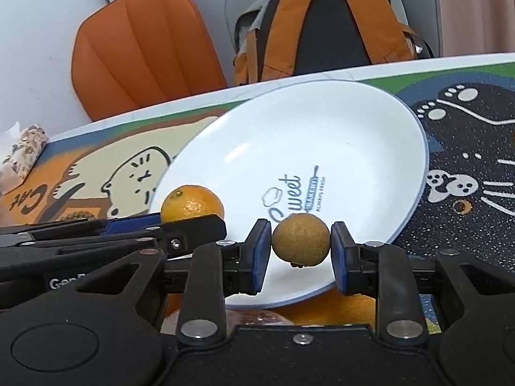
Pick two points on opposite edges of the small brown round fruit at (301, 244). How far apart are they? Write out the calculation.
Real span ≈ 2.2 cm
Endpoints: (301, 213), (301, 267)
Apparent span = 267 - 213 = 54 px
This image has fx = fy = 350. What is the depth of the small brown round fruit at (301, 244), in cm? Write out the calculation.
Depth = focal length * real span / apparent span = 350 * 2.2 / 54 = 14.3 cm
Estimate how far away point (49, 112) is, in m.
0.84
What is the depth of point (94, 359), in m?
0.04
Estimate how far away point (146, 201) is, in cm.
32.4
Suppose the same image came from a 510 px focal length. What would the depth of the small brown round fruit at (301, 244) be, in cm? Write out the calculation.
Depth = focal length * real span / apparent span = 510 * 2.2 / 54 = 20.8 cm
